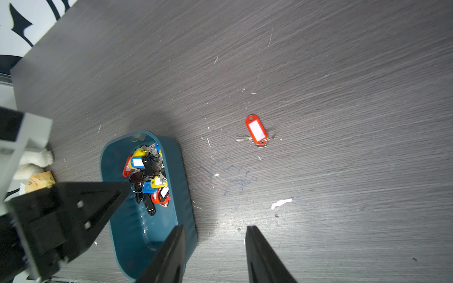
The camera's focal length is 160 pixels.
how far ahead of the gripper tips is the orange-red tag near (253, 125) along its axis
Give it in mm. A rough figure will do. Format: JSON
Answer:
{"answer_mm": 176}
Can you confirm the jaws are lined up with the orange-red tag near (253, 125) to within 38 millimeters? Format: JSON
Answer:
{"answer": false}
